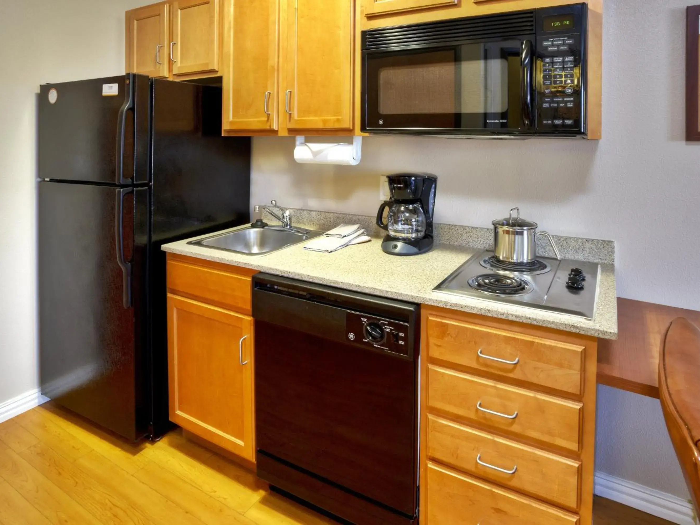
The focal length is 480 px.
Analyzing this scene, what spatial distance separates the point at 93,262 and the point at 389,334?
1387 millimetres

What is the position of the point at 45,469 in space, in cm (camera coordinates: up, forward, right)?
(-83, 194, -123)

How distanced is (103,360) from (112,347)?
0.33 feet

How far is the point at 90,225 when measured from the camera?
202 centimetres

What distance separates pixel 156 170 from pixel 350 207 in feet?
2.74

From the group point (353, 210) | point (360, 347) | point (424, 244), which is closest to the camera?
point (360, 347)

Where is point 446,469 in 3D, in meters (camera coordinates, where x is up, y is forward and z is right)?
(-0.61, 1.40, 0.28)

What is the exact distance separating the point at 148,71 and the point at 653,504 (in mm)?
2829

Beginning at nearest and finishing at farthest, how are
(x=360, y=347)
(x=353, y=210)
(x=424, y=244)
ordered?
(x=360, y=347)
(x=424, y=244)
(x=353, y=210)

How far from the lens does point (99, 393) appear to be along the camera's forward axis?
2.13 metres

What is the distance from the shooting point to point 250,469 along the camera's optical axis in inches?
77.2

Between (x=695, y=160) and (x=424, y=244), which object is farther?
(x=424, y=244)

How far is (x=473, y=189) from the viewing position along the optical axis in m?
1.87

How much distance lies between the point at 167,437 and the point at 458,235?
1.57m

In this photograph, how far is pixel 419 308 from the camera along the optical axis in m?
1.37

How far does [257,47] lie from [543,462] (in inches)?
70.8

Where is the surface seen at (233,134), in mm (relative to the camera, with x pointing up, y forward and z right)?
(559, 2099, -506)

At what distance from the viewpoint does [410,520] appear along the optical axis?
4.81ft

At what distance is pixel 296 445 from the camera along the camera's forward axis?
1.66 m

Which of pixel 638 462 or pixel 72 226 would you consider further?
pixel 72 226

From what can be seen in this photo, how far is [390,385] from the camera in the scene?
1422 millimetres

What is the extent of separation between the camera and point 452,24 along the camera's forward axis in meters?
1.45

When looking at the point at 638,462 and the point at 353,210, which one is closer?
the point at 638,462
